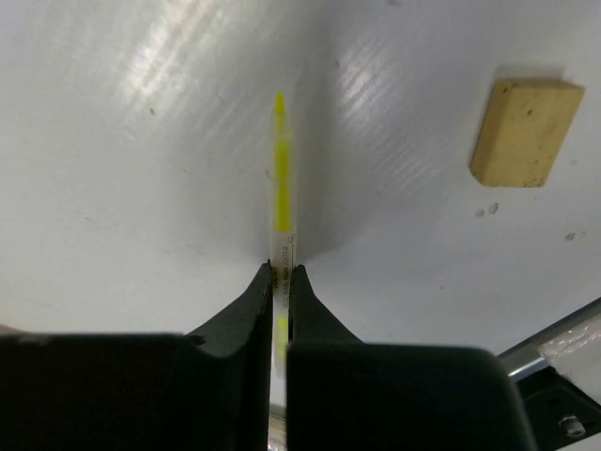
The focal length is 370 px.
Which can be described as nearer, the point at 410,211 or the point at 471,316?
the point at 410,211

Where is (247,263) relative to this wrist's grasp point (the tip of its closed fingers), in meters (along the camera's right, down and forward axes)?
(-0.016, -0.003, 0.006)

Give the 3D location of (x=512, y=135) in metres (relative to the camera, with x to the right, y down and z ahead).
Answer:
(0.066, -0.029, 0.113)

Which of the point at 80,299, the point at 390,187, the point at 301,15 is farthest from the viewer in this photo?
the point at 80,299

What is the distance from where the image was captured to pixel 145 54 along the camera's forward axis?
0.354 feet

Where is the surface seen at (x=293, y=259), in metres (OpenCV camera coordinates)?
(-0.002, 0.013, 0.147)

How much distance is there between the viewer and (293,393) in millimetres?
31

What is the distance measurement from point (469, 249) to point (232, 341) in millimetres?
116

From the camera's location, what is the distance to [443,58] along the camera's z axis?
0.110 meters

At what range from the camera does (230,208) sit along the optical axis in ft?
0.456

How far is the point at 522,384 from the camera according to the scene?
0.664 ft

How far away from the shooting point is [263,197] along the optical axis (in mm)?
137

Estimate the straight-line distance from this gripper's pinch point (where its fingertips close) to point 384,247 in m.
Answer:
0.042

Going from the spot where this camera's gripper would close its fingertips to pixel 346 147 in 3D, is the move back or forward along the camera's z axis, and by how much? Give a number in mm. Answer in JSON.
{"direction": "back", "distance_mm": 24}

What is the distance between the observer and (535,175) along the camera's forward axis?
0.393ft

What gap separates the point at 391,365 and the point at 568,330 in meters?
0.199

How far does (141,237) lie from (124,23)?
76 mm

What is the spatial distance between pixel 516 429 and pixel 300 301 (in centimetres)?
7.4

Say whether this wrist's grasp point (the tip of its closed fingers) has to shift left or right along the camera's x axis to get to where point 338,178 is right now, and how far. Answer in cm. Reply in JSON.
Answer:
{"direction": "right", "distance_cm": 2.0}

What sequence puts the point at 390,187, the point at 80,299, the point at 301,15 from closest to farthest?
the point at 301,15 → the point at 390,187 → the point at 80,299

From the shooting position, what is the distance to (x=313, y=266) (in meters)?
0.156

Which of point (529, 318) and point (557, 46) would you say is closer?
point (557, 46)

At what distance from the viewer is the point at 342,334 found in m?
0.081

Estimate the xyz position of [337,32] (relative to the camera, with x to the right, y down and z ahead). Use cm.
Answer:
(1.1, -5.6, 10.6)

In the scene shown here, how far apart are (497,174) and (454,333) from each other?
96mm

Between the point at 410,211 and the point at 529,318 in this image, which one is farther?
the point at 529,318

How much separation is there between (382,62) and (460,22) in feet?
0.078
